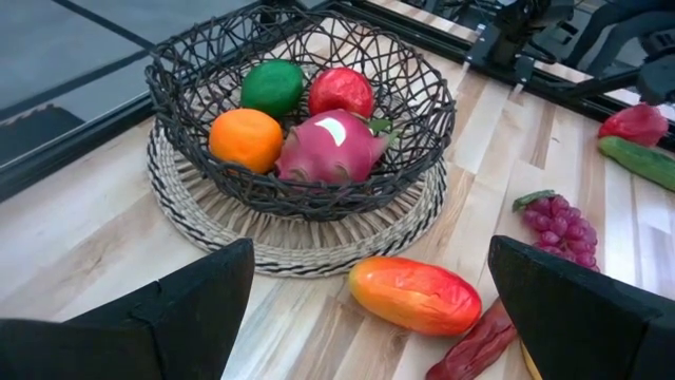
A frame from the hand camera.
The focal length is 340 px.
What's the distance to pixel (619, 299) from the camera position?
Around 0.064 m

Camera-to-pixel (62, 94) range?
Around 1.651 m

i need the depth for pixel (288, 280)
Around 0.330 m

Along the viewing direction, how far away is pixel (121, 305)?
Around 0.064 m

